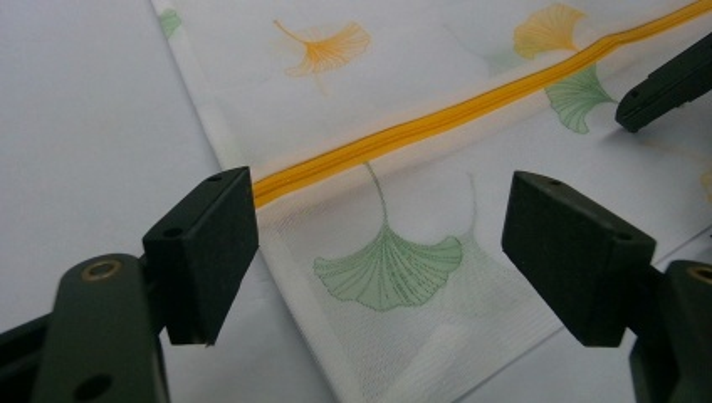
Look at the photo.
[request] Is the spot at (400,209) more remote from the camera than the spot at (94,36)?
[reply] No
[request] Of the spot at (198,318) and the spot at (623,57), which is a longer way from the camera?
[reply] The spot at (623,57)
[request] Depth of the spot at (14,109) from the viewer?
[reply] Roughly 17.5 centimeters
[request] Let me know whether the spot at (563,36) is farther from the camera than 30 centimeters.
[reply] No
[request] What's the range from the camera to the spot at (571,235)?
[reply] Roughly 7.8 centimeters
